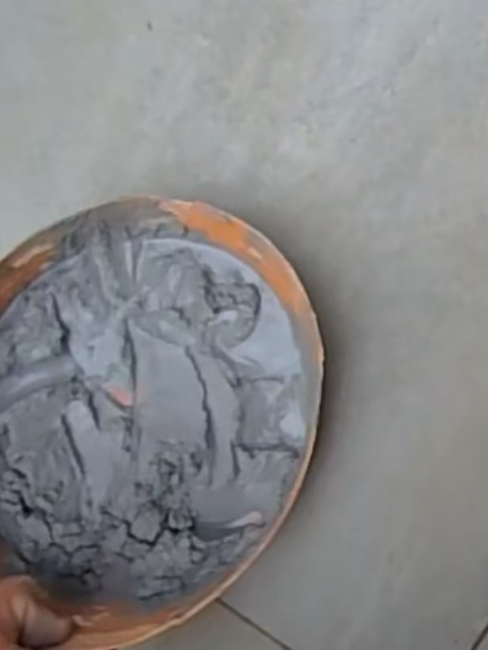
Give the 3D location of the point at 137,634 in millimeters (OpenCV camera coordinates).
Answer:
(-44, 129, 380)

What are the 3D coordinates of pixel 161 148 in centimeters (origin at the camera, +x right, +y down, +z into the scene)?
(-4.3, -9.3, 44.4)

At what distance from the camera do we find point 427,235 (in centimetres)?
42.6

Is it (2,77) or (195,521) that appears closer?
(195,521)

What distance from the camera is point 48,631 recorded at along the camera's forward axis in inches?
14.79

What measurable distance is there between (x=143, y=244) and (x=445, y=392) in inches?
6.70

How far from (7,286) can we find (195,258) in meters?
0.09

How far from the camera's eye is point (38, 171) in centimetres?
45.1

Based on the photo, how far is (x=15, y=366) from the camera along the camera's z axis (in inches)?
16.92

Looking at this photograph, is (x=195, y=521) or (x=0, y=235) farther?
(x=0, y=235)

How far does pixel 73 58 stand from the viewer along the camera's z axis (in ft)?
1.48

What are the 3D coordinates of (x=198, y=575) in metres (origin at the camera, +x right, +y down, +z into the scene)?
(-0.020, 0.113, 0.408)

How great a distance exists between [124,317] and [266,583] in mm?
154

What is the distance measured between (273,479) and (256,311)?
0.265ft

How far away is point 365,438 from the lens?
0.44 meters

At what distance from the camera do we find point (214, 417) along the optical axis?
425 mm

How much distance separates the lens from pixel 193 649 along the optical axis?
0.46 m

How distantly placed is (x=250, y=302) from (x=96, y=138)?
0.398ft

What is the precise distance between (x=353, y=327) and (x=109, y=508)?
146mm

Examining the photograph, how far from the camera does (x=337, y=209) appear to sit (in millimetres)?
433
